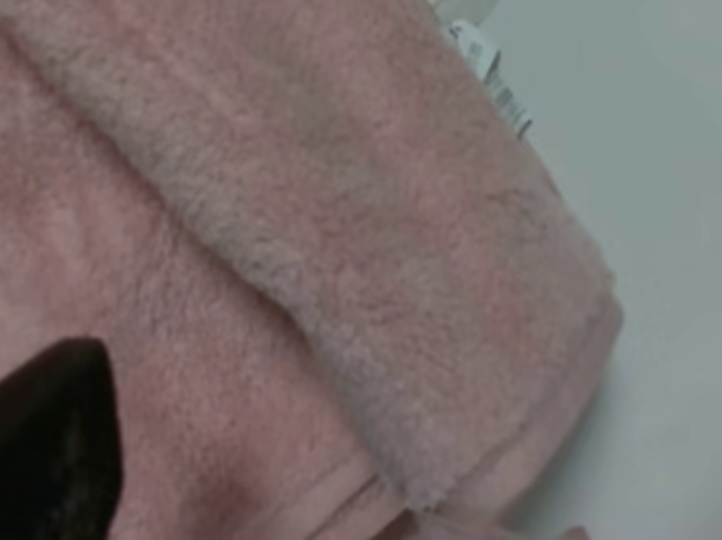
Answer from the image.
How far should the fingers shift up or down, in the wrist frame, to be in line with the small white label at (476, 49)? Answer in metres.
0.017 meters up

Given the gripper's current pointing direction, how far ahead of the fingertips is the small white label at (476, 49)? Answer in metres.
approx. 0.098 meters

